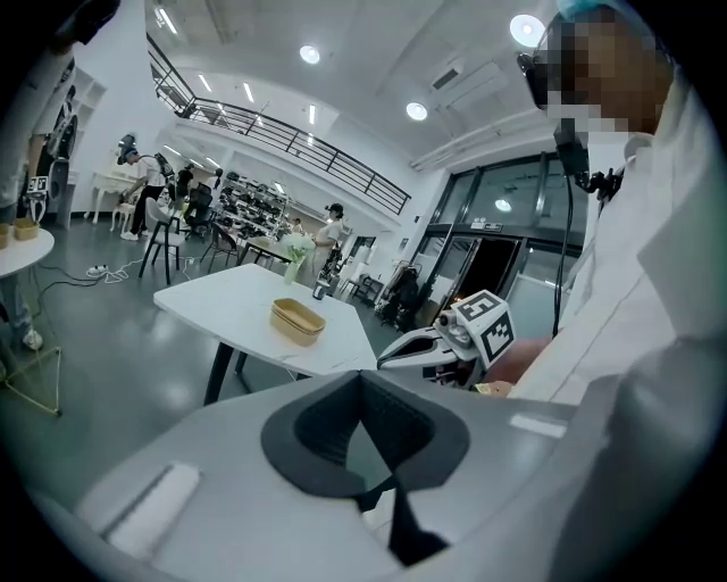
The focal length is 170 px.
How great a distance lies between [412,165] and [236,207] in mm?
5188

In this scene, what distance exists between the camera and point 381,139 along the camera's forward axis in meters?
4.000

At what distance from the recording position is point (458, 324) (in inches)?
8.79

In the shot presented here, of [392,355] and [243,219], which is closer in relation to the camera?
[392,355]

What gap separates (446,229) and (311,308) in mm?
3765

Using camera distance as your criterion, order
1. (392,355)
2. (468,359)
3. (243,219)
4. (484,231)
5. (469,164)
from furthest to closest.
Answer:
(243,219) → (469,164) → (484,231) → (392,355) → (468,359)

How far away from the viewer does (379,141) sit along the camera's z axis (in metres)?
4.035

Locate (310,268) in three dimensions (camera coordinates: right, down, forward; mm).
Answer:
(-684, -269, 2339)

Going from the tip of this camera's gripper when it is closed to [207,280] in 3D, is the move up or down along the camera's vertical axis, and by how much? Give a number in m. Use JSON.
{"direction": "up", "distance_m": 0.082}

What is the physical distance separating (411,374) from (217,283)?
26.62 inches

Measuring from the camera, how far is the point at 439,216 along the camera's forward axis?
13.202 ft

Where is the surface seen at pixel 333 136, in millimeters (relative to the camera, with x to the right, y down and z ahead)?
(-699, -4053, 3690)

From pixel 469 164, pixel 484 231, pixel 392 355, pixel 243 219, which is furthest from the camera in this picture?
pixel 243 219

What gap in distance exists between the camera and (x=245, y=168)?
3.613m

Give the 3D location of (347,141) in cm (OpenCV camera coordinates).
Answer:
(-33.9, -398.5, 381.8)

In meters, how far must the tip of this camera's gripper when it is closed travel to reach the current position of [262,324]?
0.462

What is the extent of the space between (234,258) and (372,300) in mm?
3314

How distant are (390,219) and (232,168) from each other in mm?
4705

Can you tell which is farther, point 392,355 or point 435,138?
point 435,138

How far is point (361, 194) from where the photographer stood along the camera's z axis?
14.031 ft

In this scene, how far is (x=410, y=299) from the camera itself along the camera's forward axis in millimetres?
3299

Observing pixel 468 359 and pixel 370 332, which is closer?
pixel 468 359

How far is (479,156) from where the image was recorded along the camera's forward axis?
2.770m

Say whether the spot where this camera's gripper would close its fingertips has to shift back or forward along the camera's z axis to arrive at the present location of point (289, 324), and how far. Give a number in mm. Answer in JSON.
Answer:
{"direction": "forward", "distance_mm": 349}

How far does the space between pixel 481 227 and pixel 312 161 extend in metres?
4.268

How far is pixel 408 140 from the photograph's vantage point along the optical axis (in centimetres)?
373.8

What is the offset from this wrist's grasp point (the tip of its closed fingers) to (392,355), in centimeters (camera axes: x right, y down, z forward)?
(4.0, 4.5, 12.9)
